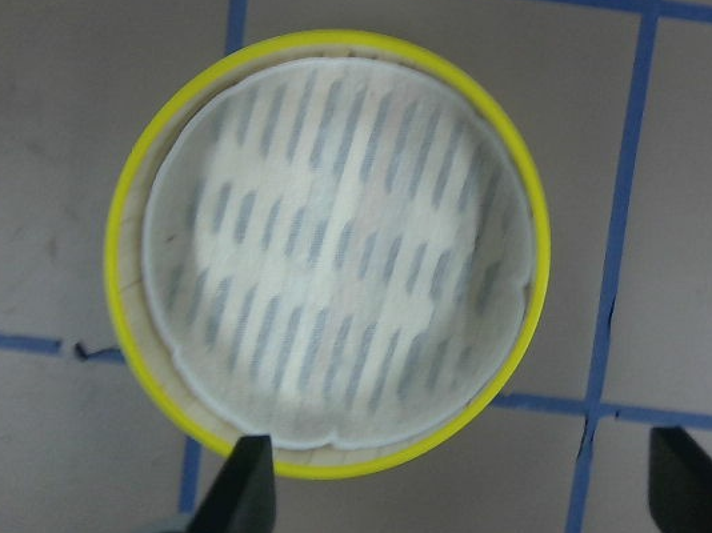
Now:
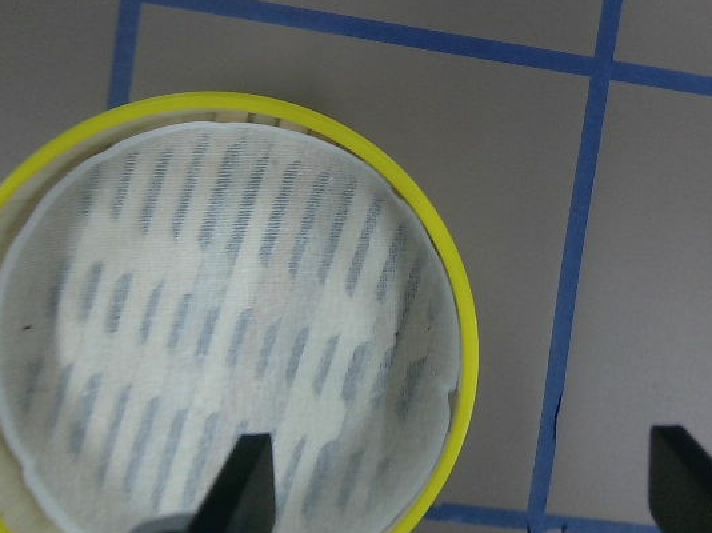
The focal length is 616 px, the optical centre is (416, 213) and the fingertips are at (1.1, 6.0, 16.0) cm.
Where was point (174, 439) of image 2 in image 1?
[291, 331]
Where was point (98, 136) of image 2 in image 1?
[229, 74]
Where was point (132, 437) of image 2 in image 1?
[257, 330]
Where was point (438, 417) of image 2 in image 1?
[512, 310]
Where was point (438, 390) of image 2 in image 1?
[512, 287]
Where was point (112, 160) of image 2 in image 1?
[239, 95]
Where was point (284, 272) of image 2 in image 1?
[381, 188]
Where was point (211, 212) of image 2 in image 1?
[320, 138]
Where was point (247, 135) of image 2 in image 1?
[349, 70]
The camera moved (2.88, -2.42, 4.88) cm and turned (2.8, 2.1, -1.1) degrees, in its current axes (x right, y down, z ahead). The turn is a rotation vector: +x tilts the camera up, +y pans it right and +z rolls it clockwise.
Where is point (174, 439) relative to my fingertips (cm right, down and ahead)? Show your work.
Match in image 1: (291, 331)
Lens distortion: small
Without the rotation = (291, 331) rotated by (-2.8, -2.1, 1.1) degrees = (263, 361)
Shift in x = 263 − 174 = 89 px
Pixels from centre = 263 − 416 = -153 px
Depth = (focal length × move right − pixels from centre × move ahead) / shift = (616 × 2.88 − (-153) × 4.88) / 89 = (1774.08 − (-746.64)) / 89 = 2520.72 / 89 = 28.3 cm
Right of the camera = (x − centre x) × depth / focal length = (174 − 416) × 28.3 / 616 = -11.1 cm
Down from the camera = (y − centre y) × depth / focal length = (439 − 213) × 28.3 / 616 = 10.4 cm
Offset = (right, down, depth) − fingertips = (-11.1, 10.4, 28.3) − (1.1, 6.0, 16.0) = (-12.2, 4.4, 12.3) cm
Between the fingers? no
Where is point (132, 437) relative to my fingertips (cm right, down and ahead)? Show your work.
Match in image 1: (257, 330)
Lens distortion: small
Without the rotation = (257, 330) rotated by (-2.8, -2.1, 1.1) degrees = (228, 360)
Shift in x = 228 − 132 = 96 px
Pixels from centre = 228 − 416 = -188 px
Depth = (focal length × move right − pixels from centre × move ahead) / shift = (616 × 2.88 − (-188) × 4.88) / 96 = (1774.08 − (-917.44)) / 96 = 2691.52 / 96 = 28.0 cm
Right of the camera = (x − centre x) × depth / focal length = (132 − 416) × 28.0 / 616 = -12.9 cm
Down from the camera = (y − centre y) × depth / focal length = (437 − 213) × 28.0 / 616 = 10.2 cm
Offset = (right, down, depth) − fingertips = (-12.9, 10.2, 28.0) − (1.1, 6.0, 16.0) = (-14.0, 4.2, 12.0) cm
Between the fingers? no
